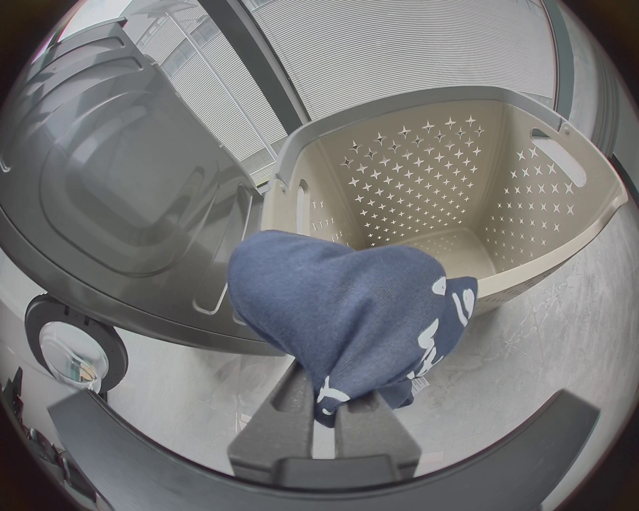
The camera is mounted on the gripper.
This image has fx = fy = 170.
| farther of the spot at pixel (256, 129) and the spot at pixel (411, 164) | The spot at pixel (256, 129) |
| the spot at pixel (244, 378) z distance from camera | 42.5 cm |
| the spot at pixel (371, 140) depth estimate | 23.0 cm |
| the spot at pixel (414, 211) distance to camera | 34.8 cm |
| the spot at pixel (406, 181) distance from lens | 28.9 cm |
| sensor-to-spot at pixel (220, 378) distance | 45.1 cm |
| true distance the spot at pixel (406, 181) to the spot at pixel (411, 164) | 3.7 cm |
